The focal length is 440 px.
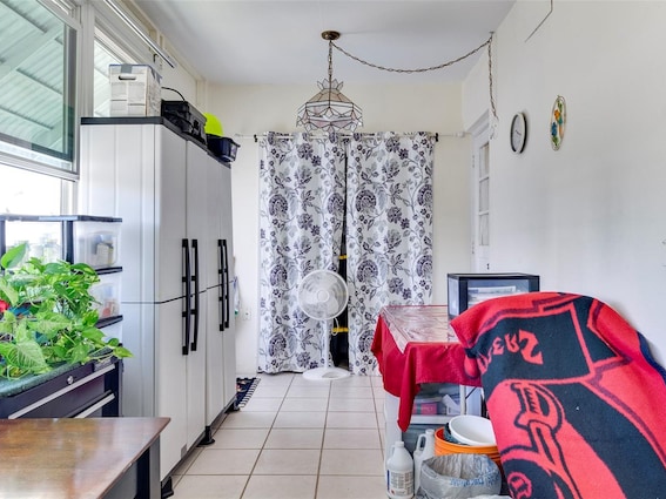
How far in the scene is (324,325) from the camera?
412 cm

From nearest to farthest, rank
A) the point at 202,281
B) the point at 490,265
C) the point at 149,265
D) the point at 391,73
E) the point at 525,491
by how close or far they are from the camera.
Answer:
the point at 525,491 → the point at 149,265 → the point at 202,281 → the point at 490,265 → the point at 391,73

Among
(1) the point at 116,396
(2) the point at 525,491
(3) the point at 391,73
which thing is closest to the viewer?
(2) the point at 525,491

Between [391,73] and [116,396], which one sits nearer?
[116,396]

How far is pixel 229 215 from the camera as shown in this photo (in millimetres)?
3323

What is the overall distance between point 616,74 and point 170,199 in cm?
214

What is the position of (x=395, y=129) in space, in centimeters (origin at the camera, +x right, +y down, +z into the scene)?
(62, -120, 438)

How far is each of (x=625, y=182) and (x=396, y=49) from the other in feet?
7.90

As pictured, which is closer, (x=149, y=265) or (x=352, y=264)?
(x=149, y=265)

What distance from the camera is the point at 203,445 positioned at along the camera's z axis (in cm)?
279

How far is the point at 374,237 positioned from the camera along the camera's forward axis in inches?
168

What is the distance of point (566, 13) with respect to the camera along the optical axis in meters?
2.20

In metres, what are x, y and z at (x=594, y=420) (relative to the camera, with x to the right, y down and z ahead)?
(0.85, 0.56, 1.40)

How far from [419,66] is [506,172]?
4.75ft

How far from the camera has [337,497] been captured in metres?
2.20

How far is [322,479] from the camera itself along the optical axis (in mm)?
2371

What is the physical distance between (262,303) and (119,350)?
2.70 meters

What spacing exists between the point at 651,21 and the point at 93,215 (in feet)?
8.35

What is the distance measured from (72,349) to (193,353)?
3.57ft

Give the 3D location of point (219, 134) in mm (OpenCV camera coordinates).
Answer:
(-876, -887, 3416)

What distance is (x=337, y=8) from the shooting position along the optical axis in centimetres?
296

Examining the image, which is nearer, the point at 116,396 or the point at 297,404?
the point at 116,396

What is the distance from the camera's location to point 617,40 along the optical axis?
5.81 feet
